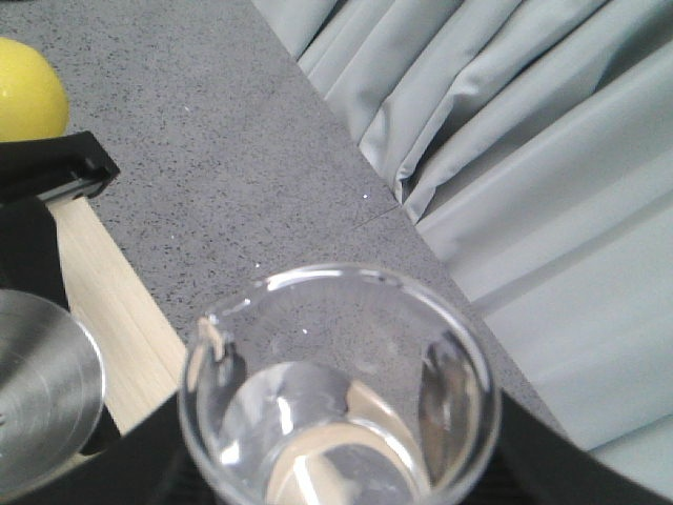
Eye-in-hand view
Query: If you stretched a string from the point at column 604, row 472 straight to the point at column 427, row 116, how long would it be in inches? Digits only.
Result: 18.5
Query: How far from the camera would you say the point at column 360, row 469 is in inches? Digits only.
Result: 4.0
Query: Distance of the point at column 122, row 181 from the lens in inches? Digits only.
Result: 13.7
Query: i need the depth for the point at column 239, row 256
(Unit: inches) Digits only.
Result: 15.0
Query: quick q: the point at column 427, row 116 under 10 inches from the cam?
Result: no
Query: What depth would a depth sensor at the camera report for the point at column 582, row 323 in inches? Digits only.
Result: 20.5
